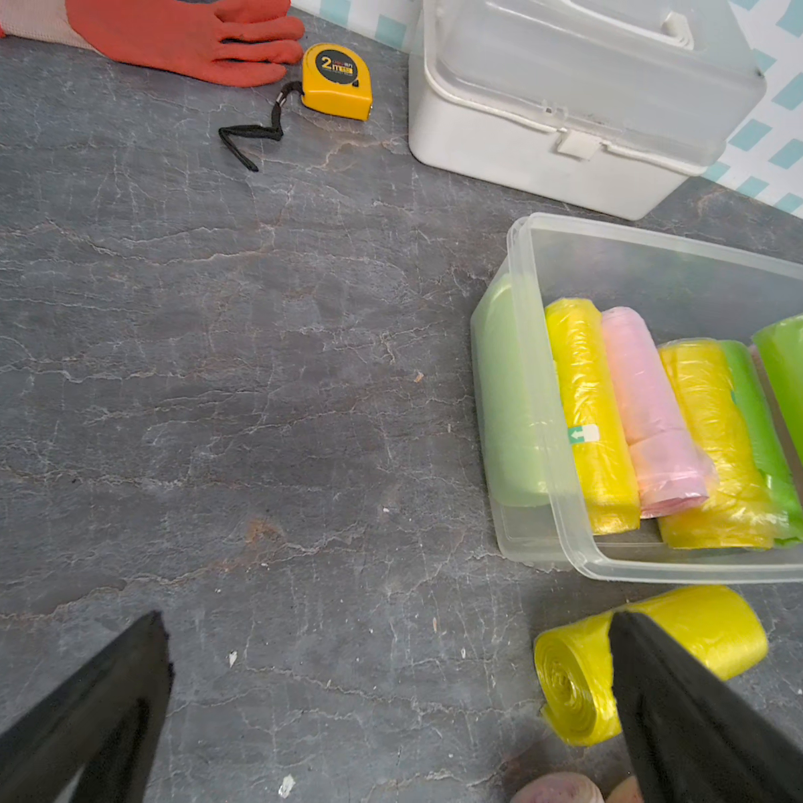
Q: Are the parallel jaws to the right of the yellow roll located at (603, 464)? Answer yes or no.
A: no
Q: Is 12 inches of forward travel enough to carry the fingertips beyond the point where they line up with the green roll located at (750, 399)? Answer yes or no.
A: yes
Q: Toward the yellow roll located at (603, 464): must the green roll located at (750, 399) shift left or right in the frame?
A: left
